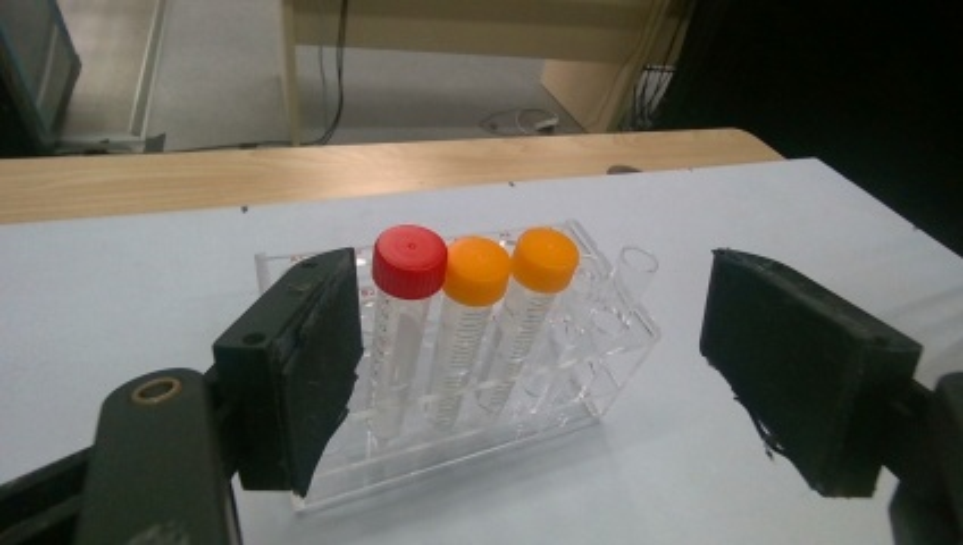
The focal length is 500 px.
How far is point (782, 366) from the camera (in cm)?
8.1
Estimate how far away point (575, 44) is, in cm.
161.6
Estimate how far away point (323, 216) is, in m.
0.333
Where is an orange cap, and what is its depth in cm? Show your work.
Location: (480, 264)
Edges: (473, 306), (482, 238)
Size in pixels = √((482 − 473)² + (306 − 238)²) = 69 px
Real size ≈ 2.1 cm
Distance from the camera = focal length × real size ÷ size in pixels = 500 × 2.1 ÷ 69 = 15.2 cm
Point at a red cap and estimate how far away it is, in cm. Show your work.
Location: (409, 264)
Edges: (373, 262), (446, 262)
Size in pixels = 446 − 373 = 73 px
Real size ≈ 2.0 cm
Distance from the camera = focal length × real size ÷ size in pixels = 500 × 2.0 ÷ 73 = 13.7 cm
